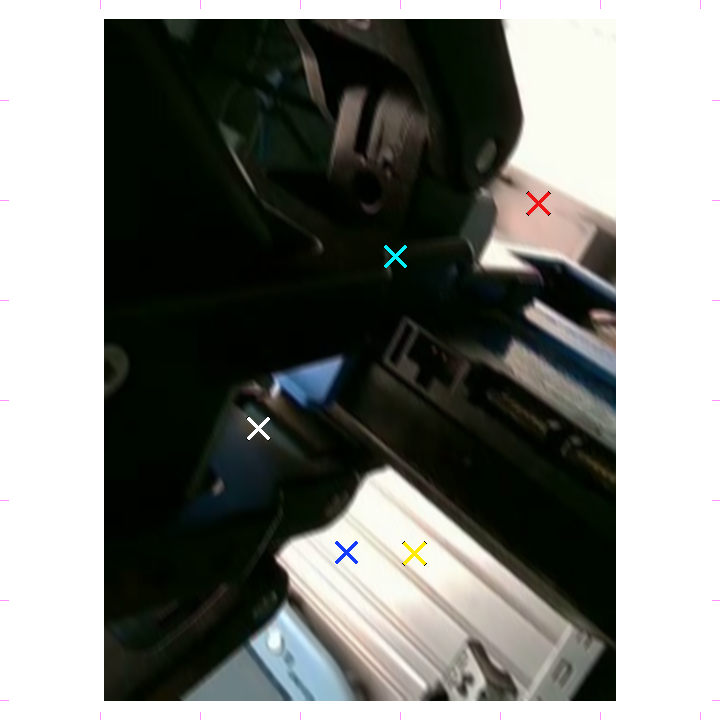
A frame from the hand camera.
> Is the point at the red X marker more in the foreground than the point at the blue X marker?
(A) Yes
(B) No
(A)
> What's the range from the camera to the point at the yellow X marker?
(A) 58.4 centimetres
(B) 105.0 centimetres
(A)
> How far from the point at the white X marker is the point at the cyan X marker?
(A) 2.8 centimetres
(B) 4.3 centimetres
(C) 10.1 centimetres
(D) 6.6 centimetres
(B)
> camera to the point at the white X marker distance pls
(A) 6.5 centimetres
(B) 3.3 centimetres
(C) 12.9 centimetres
(C)
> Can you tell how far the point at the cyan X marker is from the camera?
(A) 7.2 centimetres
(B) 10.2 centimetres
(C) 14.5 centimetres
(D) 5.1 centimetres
(B)
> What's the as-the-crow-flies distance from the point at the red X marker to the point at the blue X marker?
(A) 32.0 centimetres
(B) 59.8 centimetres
(A)
